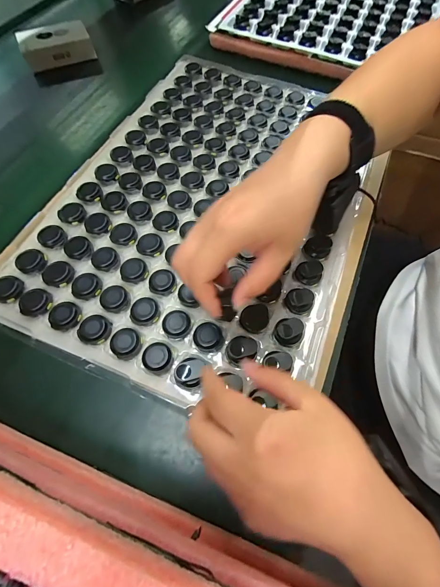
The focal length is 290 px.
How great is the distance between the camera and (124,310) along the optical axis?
31.3cm

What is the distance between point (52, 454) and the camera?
251mm

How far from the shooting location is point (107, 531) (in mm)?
145

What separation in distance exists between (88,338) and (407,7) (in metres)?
0.786

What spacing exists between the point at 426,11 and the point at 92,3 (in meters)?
0.748

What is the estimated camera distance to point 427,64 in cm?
23.5

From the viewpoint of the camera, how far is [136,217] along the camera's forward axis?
0.358 m

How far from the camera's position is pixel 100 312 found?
0.310 metres

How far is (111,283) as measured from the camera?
0.323 m

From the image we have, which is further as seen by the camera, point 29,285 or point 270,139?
point 270,139

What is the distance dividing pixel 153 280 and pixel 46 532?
0.225 m

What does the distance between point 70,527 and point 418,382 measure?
1.084ft

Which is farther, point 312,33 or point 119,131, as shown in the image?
point 312,33

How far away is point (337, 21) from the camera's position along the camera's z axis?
1.659 ft

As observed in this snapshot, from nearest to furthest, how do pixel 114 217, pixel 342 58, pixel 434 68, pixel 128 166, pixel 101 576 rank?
pixel 101 576
pixel 434 68
pixel 114 217
pixel 128 166
pixel 342 58

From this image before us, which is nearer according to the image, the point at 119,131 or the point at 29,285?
the point at 29,285

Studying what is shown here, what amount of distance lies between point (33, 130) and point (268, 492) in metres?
0.624

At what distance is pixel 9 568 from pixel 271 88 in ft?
1.938

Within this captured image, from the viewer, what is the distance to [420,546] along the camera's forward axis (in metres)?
0.165

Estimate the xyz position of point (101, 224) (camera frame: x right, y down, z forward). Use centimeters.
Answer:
(-14.1, -8.6, 35.3)

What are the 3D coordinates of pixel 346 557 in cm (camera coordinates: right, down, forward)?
(7.3, 15.1, 16.5)

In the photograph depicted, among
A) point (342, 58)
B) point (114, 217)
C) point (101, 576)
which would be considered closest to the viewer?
point (101, 576)

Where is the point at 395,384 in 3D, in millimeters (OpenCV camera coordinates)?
(198, 100, 314)
